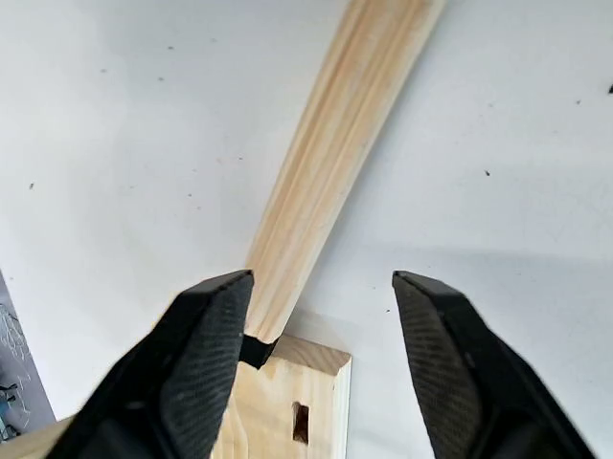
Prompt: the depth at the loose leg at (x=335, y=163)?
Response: roughly 119 mm

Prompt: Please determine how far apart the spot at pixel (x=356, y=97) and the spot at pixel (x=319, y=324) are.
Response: roughly 114 mm

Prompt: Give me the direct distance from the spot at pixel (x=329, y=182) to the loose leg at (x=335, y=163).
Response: roughly 8 mm

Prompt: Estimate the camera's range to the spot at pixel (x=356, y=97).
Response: roughly 111 mm

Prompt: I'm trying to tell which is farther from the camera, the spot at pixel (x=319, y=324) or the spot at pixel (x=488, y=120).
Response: the spot at pixel (x=319, y=324)

